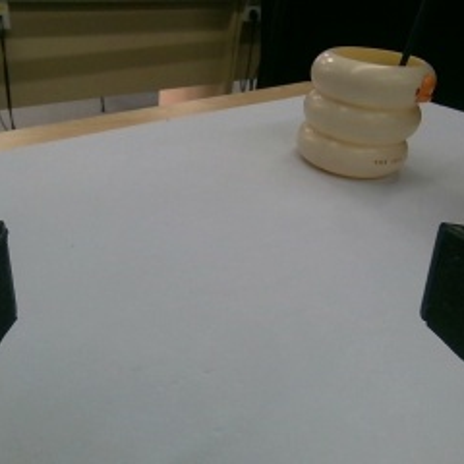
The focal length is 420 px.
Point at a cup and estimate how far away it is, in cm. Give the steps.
Location: (362, 111)
Endpoints: (306, 100), (418, 124)
Size in pixels = sqrt((418 - 306)^2 + (124 - 100)^2) = 115 px
Actual size ≈ 9.7 cm
Depth = focal length * actual size / size in pixels = 420 * 9.7 / 115 = 35.4 cm
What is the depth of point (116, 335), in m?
0.221
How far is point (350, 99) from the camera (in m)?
0.353
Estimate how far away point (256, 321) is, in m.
0.235
